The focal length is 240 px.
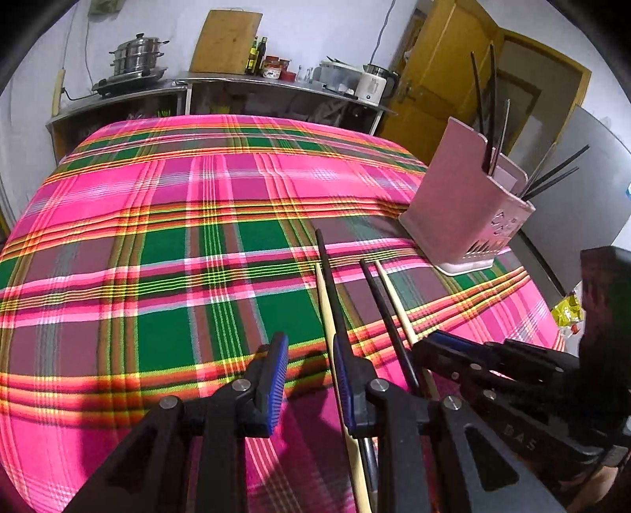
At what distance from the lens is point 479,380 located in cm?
9.9

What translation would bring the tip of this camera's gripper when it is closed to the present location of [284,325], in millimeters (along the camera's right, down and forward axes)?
(-17, -4, 16)

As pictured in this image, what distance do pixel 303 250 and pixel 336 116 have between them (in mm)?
1557

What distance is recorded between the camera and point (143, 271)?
0.137 meters

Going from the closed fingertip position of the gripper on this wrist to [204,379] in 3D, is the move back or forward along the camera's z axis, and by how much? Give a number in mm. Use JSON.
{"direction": "back", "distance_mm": 19}

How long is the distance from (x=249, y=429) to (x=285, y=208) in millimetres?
191

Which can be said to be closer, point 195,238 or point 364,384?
point 364,384

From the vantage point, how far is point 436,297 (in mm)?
199

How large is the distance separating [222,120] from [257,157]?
202 mm

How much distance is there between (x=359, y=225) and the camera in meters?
0.234

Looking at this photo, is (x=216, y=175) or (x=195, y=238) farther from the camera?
(x=216, y=175)

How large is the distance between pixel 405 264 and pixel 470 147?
13.3cm

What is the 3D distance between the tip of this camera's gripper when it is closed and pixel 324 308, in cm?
3.4

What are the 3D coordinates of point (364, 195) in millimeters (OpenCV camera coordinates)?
(62, -98, 278)

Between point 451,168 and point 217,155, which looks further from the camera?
point 217,155

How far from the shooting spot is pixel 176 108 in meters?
0.752

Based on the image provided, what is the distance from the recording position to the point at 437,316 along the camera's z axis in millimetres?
185

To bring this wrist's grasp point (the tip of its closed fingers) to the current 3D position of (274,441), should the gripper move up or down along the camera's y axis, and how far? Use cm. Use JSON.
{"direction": "down", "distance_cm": 4.9}

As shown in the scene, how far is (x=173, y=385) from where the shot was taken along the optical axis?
0.103 metres

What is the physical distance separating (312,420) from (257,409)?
0.056 meters

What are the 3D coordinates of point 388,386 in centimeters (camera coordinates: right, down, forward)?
(2.6, 3.9, 7.6)

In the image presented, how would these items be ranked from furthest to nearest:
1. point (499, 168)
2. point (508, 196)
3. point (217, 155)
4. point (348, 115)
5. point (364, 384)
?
point (348, 115) → point (217, 155) → point (499, 168) → point (508, 196) → point (364, 384)

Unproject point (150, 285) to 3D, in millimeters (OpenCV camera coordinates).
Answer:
(-107, 6, 134)

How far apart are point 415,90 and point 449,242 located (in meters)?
1.509

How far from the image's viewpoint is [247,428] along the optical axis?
0.220ft

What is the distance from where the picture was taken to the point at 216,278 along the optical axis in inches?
6.03

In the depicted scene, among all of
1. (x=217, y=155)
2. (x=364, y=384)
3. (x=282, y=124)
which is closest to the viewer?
(x=364, y=384)
